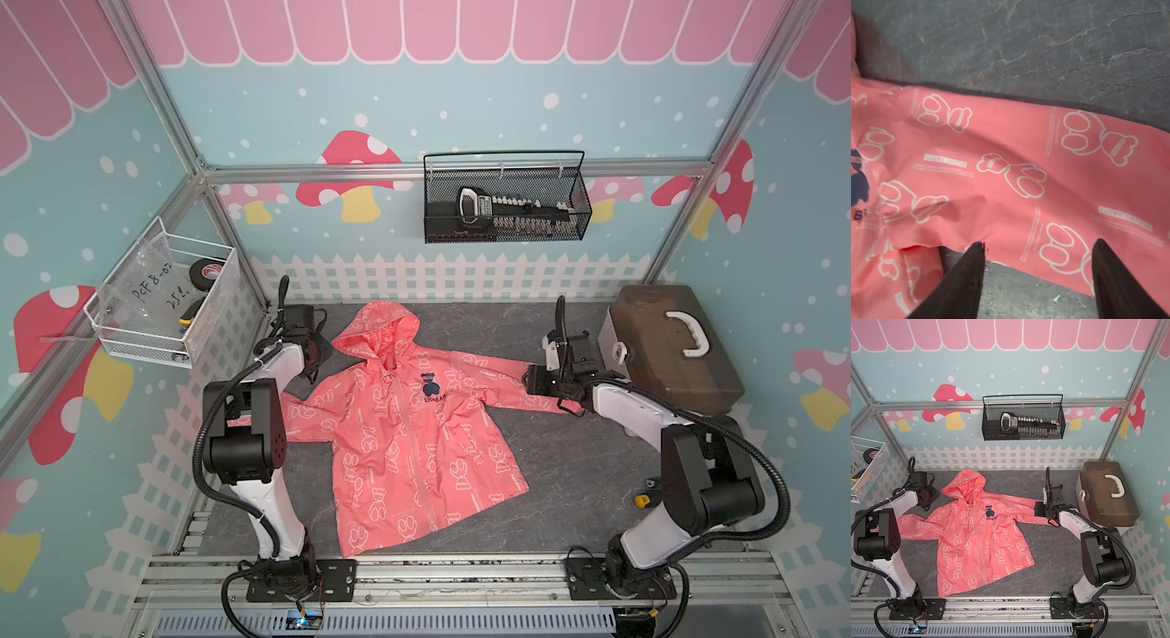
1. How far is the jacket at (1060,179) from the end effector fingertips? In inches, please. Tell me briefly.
3.4 inches away.
